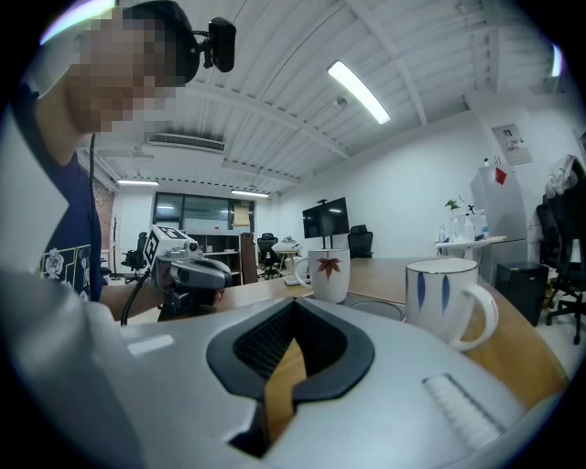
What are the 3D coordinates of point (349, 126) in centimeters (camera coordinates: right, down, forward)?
(102.4, -199.7, 215.8)

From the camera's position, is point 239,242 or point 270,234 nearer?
point 239,242

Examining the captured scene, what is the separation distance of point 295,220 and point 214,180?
291.8cm

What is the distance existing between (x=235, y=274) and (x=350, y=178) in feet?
9.932

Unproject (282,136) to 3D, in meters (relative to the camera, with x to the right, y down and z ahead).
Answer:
(-0.259, -1.916, 2.434)

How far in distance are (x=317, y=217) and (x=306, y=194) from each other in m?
1.120

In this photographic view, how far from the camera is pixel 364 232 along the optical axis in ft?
7.967

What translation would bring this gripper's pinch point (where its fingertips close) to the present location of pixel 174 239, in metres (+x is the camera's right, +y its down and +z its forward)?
(-0.220, -0.038, 0.104)

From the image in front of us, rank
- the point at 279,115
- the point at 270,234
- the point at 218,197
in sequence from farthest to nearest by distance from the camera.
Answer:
the point at 218,197 → the point at 270,234 → the point at 279,115

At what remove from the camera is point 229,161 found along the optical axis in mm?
3078

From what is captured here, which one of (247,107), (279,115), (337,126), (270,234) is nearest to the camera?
(247,107)

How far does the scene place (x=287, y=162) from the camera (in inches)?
134.02

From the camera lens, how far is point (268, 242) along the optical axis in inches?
129.03

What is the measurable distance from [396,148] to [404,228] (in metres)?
1.530

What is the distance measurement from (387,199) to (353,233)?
0.921 meters

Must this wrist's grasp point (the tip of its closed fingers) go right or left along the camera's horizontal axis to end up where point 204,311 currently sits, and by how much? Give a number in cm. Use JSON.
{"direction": "left", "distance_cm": 17.8}

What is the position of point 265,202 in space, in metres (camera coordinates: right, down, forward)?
(-1.099, -1.080, 5.029)

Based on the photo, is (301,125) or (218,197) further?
(218,197)

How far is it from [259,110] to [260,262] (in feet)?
10.971

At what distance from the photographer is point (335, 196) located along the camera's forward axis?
127.45 inches

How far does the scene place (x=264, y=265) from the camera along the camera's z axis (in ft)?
11.463

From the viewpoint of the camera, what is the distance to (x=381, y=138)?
225.8cm

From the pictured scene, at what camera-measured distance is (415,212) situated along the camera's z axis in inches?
73.60

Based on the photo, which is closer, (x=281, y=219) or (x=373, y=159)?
(x=373, y=159)

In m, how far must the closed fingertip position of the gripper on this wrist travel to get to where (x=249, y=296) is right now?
0.277

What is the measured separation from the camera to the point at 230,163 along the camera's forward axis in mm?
3098

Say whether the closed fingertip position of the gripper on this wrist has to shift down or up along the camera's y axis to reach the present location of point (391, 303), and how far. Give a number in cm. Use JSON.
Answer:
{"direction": "down", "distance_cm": 5.8}
